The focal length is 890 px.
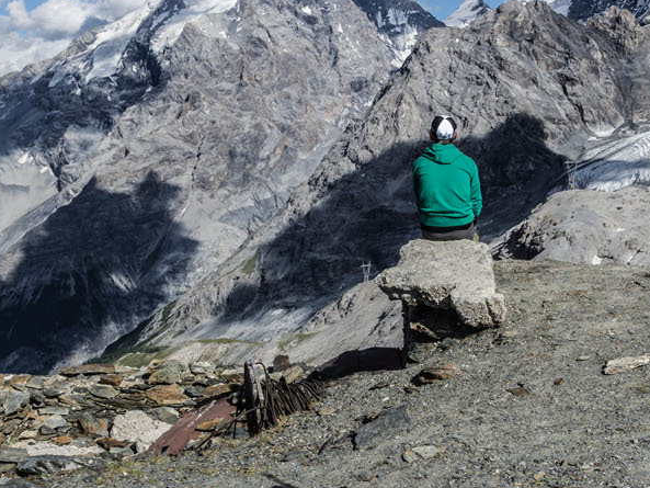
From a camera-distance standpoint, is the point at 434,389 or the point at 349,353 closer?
the point at 434,389

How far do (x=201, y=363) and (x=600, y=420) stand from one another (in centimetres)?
1004

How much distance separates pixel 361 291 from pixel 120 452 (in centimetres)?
3051

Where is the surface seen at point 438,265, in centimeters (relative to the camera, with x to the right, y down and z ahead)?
(188, 39, 1451)

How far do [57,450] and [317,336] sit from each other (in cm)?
2180

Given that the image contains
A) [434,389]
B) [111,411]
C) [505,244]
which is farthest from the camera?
[505,244]

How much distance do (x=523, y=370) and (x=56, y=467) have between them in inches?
271

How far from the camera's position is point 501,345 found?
45.7 ft

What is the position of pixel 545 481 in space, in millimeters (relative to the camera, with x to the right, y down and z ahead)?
(2304, 2495, 9040)

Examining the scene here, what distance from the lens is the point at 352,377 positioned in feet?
46.9

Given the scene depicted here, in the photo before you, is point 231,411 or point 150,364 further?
point 150,364

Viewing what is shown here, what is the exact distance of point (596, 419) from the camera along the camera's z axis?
10680 mm

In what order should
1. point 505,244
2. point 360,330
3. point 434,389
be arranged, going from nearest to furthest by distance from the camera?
point 434,389 → point 360,330 → point 505,244

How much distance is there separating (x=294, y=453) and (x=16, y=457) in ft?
14.4

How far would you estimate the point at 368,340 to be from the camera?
28047mm

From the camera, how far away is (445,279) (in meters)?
14.4

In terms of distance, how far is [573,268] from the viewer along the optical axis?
59.5 feet

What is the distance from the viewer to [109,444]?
544 inches

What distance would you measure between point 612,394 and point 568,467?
2494 mm

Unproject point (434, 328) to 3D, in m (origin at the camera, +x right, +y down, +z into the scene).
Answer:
(1.84, 1.43, 14.69)

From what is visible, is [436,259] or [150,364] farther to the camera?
[150,364]

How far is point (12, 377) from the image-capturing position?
1845 centimetres

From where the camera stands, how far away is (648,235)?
46.2m
